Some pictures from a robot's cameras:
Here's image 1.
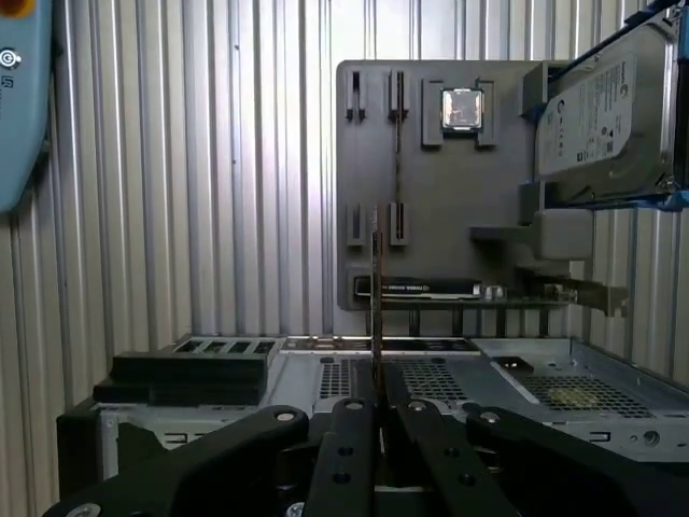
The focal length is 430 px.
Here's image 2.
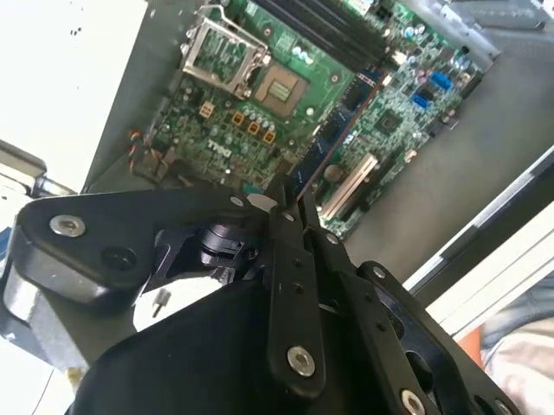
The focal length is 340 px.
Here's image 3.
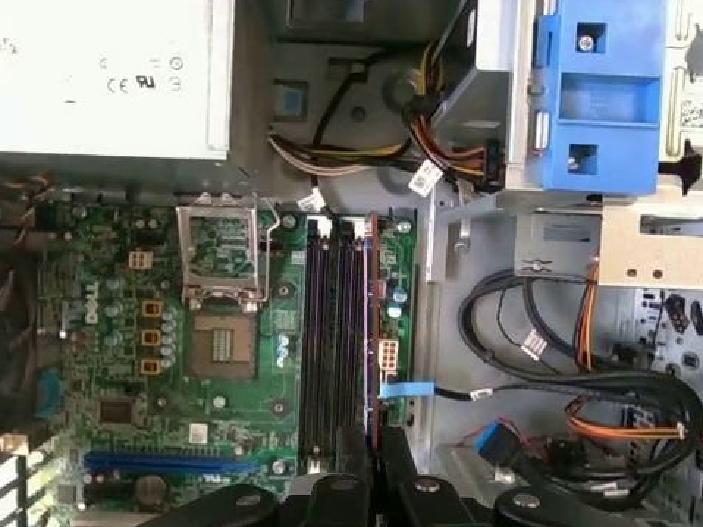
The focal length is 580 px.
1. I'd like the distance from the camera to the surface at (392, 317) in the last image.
approximately 36.1 centimetres
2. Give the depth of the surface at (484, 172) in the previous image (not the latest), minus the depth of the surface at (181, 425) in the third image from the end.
6.1 centimetres
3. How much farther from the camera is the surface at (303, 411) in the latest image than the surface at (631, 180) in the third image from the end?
11.2 centimetres
